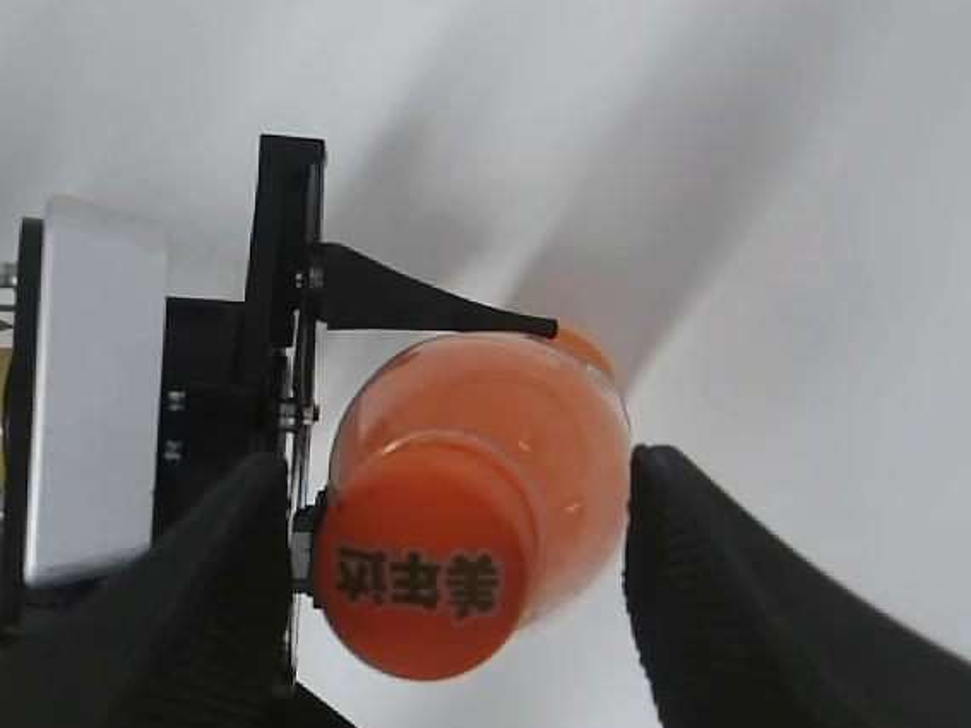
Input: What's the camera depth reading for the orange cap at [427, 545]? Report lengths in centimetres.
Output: 11 cm.
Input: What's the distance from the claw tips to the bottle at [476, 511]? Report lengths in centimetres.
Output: 1 cm.
